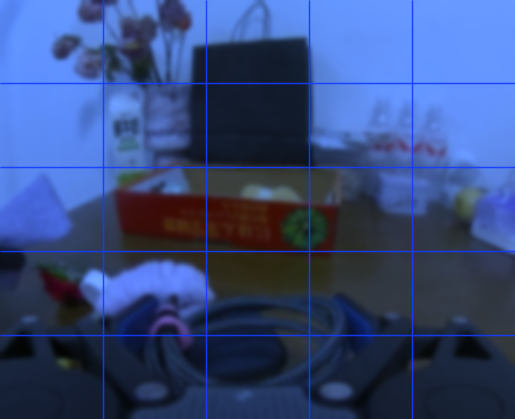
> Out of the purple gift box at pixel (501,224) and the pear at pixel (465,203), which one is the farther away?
pear
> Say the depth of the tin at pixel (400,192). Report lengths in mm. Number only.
548
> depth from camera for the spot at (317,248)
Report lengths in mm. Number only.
389
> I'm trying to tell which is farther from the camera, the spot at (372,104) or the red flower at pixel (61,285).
spot at (372,104)
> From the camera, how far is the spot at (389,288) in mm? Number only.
321
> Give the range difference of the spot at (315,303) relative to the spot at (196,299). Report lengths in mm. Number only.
-113
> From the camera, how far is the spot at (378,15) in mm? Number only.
567
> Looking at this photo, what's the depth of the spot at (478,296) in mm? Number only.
289
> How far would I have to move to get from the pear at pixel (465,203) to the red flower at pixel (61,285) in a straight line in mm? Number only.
622
